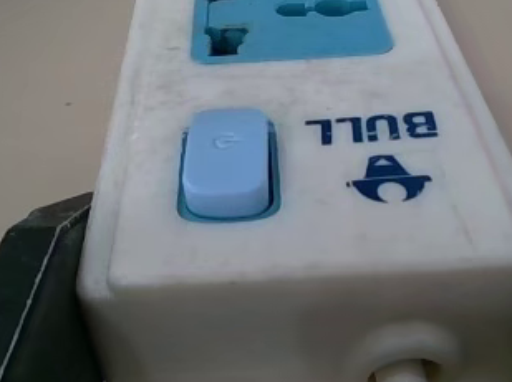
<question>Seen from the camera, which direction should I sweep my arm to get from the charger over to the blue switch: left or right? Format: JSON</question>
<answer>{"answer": "left"}</answer>
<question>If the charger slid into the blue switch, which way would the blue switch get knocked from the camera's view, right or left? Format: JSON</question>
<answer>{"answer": "left"}</answer>
